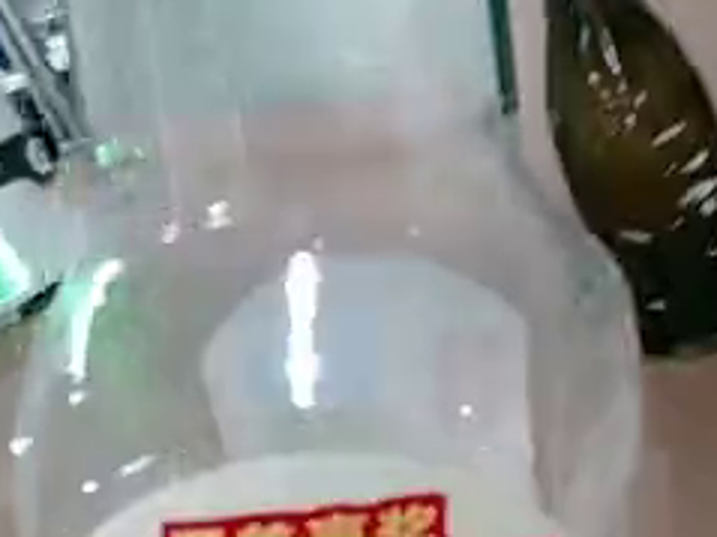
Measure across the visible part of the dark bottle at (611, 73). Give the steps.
True span ≈ 7.0 cm
Opposite edges: (547, 99), (678, 47)
Span in pixels = √((678 − 547)² + (99 − 47)²) = 141 px
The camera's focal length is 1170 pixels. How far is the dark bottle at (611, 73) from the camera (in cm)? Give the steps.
Distance = focal length × true span ÷ span in pixels = 1170 × 7.0 ÷ 141 = 58.1 cm
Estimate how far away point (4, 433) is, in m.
0.87
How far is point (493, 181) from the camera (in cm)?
10.4
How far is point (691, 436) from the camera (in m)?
0.56
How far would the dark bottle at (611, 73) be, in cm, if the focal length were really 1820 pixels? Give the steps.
Distance = focal length × true span ÷ span in pixels = 1820 × 7.0 ÷ 141 = 90.4 cm
